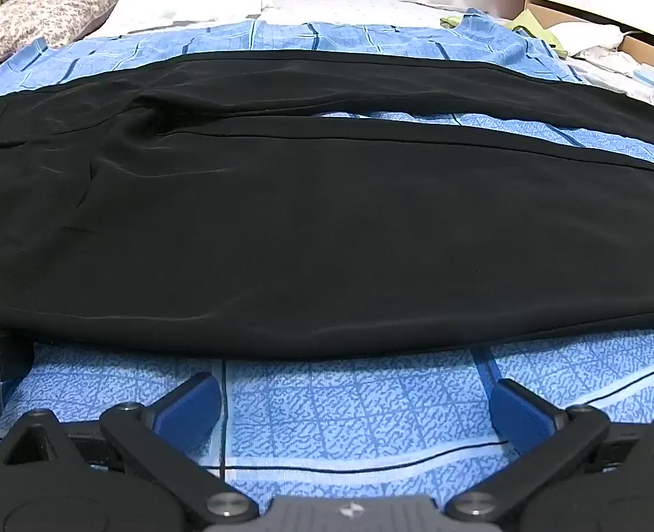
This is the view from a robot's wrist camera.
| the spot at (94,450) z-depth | 0.078 m |
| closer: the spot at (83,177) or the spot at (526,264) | the spot at (526,264) |
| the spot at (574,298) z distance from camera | 0.180 m |
